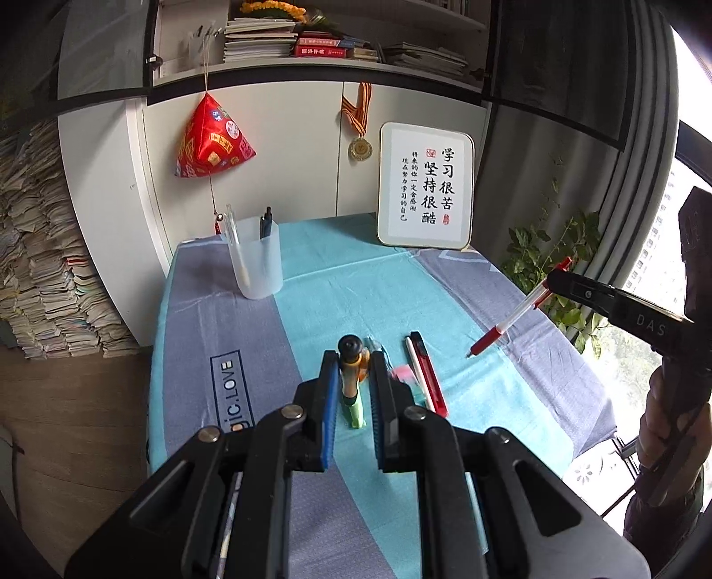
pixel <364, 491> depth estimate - 194 millimetres
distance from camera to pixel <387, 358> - 305 millimetres
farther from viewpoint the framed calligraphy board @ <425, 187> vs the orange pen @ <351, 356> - The framed calligraphy board
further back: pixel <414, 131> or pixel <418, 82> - Pixel <418, 82>
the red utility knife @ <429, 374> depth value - 293 millimetres
